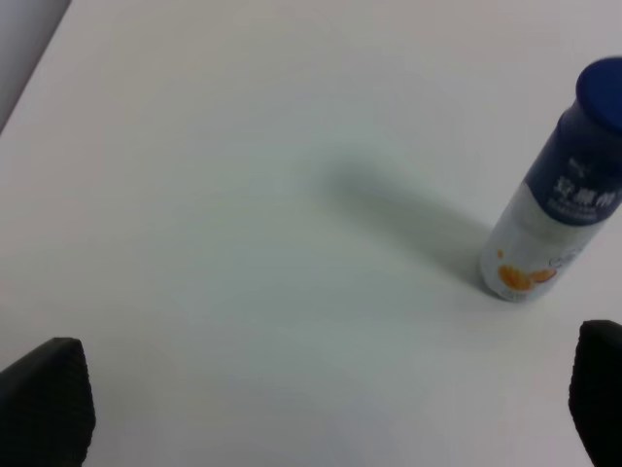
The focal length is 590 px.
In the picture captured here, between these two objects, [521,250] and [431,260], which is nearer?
[521,250]

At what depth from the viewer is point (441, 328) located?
1.248 ft

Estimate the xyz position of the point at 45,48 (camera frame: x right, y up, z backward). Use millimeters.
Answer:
(-235, 163, -524)

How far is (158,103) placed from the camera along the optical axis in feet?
1.541

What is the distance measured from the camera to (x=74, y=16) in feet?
1.696

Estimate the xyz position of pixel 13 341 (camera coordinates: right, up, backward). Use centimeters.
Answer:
(-18.5, -6.5, -36.8)

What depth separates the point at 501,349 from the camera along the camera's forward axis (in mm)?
375

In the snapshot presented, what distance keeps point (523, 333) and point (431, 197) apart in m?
0.114

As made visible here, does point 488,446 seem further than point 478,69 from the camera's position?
No

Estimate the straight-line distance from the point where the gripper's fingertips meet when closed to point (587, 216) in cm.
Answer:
21.8

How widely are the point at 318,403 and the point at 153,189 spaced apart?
19.3 cm

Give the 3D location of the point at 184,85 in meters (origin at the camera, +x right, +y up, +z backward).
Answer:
(-0.105, 0.121, -0.481)

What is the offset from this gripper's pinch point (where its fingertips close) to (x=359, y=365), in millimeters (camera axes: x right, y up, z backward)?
(24, -53, -247)

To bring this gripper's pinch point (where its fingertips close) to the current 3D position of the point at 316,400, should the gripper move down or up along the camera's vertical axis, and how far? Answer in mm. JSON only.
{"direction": "down", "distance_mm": 71}

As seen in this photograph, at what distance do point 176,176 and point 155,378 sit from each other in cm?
15.0

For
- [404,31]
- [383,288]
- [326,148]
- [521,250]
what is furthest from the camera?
[404,31]

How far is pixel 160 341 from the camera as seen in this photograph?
0.371 m

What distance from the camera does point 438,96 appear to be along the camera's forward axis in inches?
19.02

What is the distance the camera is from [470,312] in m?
0.387

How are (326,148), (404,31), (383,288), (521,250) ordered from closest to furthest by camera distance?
1. (521,250)
2. (383,288)
3. (326,148)
4. (404,31)

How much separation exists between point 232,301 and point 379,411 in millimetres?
115

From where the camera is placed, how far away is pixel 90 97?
18.52 inches

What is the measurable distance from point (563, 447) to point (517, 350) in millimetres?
60

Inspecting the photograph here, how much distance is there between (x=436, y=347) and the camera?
0.374m

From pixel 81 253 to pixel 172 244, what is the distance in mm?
60

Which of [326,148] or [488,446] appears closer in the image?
[488,446]

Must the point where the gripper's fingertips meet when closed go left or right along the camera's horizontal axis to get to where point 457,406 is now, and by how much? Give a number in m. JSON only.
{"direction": "right", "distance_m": 0.082}
